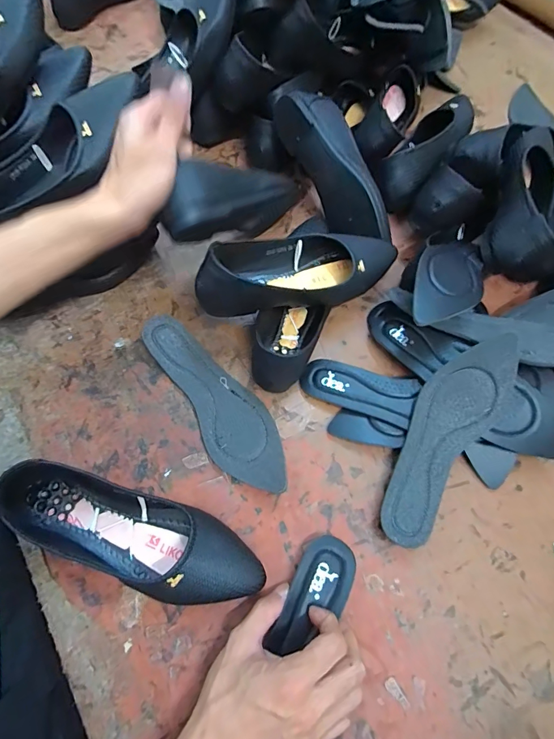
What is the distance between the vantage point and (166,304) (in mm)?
490

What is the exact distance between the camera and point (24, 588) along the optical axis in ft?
1.315

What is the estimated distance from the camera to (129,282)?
1.646 ft

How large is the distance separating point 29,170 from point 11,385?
0.776 feet

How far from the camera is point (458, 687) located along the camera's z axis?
1.119 feet

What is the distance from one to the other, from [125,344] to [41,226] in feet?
0.536

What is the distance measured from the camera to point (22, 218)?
13.04 inches

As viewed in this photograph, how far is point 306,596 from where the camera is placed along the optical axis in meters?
0.348

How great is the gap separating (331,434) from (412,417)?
3.53 inches

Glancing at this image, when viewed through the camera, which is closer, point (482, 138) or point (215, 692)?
point (215, 692)

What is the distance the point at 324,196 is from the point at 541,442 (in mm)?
397

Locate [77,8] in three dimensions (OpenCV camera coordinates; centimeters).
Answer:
(-41.1, -73.8, 79.7)

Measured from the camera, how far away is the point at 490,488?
0.422 metres

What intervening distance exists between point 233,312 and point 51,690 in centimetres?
42.9

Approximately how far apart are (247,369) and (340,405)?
0.387 feet

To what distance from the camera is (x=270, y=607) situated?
1.097 ft

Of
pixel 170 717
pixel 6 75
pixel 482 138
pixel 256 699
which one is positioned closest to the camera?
pixel 256 699

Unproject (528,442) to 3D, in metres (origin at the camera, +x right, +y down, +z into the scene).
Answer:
(0.266, 0.078, 0.416)

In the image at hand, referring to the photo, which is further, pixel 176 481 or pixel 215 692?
pixel 176 481

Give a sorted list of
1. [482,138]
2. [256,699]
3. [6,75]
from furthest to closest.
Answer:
[482,138] → [6,75] → [256,699]

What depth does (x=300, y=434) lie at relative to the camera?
0.432 m

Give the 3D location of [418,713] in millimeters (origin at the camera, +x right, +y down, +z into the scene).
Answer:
(124, 303, 333)

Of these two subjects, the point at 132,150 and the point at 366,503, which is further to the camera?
the point at 366,503
